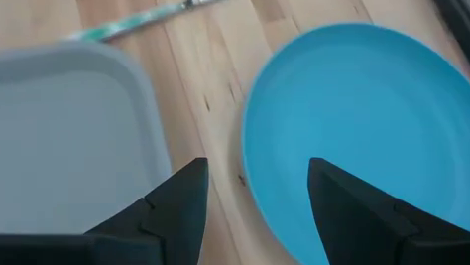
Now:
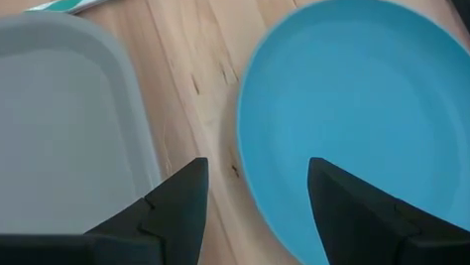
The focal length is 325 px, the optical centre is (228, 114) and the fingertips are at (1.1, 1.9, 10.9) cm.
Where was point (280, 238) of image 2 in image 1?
[280, 240]
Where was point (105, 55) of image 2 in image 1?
[127, 76]
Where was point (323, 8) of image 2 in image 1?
[324, 33]
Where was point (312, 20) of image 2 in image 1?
[313, 44]
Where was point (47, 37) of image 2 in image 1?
[78, 61]
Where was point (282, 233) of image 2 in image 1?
[282, 235]
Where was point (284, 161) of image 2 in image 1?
[287, 167]
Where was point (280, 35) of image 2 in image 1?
[283, 57]
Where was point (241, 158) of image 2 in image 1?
[245, 166]
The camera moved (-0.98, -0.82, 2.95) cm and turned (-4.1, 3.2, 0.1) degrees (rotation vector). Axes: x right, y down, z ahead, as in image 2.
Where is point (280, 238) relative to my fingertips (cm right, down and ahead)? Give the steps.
In image 1: (280, 240)
Lens distortion: small
Corrected for the turn = (280, 240) rotated by (4.1, -3.2, -0.1) degrees = (261, 213)
Parallax in y = 213 − 238 = -25 px
Pixels from centre = 213 − 114 = 99 px
Depth = (focal length × move down − pixels from centre × move ahead) / parallax = (325 × (-0.82) − 99 × 2.95) / (-25) = (-266.5 − 292.05) / (-25) = -558.55 / (-25) = 22.3 cm
Right of the camera = (x − centre x) × depth / focal length = (280 − 228) × 22.3 / 325 = 3.6 cm
Down from the camera = (y − centre y) × depth / focal length = (238 − 114) × 22.3 / 325 = 8.5 cm
From the fingertips = (right, down, depth) − fingertips = (3.6, 8.5, 22.3) − (1.1, 1.9, 10.9) = (2.5, 6.6, 11.4) cm
Would the fingertips close on that exact spot? no
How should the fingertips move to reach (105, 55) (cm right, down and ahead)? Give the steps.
In image 1: (127, 76)
Lens distortion: small
Corrected for the turn = (127, 76) rotated by (4.1, -3.2, -0.1) degrees = (105, 51)
Parallax in y = 51 − 55 = -4 px, too small to triangulate
Estimated depth ≈ 25.1 cm
Right of the camera = (x − centre x) × depth / focal length = (105 − 228) × 25.1 / 325 = -9.5 cm
Down from the camera = (y − centre y) × depth / focal length = (55 − 114) × 25.1 / 325 = -4.6 cm
From the fingertips = (right, down, depth) − fingertips = (-9.5, -4.6, 25.1) − (1.1, 1.9, 10.9) = (-10.6, -6.5, 14.2) cm
Would the fingertips close on that exact spot? no
